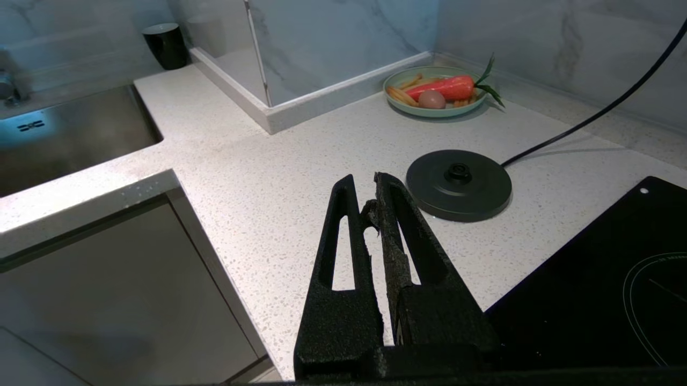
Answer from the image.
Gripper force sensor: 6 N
> Estimate depth: the counter seen at x=257, y=161. Report lengths in centimetres. No need to be exact. Answer in JSON.
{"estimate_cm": 57}
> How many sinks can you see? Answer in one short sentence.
I can see one sink.
> Please report the distance between the lens and the point at x=481, y=254. Report lengths in centimetres. No need to be exact. Answer in JSON.
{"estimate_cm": 40}
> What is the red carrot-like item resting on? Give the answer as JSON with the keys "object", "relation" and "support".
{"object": "red carrot-like item", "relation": "on", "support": "green plate"}
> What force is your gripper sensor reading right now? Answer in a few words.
6 N
> Between the point at x=481, y=254 and the counter seen at x=257, y=161, how far is it? Report lengths in centimetres. No need to be exact. Answer in JSON.
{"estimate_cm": 37}
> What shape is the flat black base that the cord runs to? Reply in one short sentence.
The base is round, like a disc.
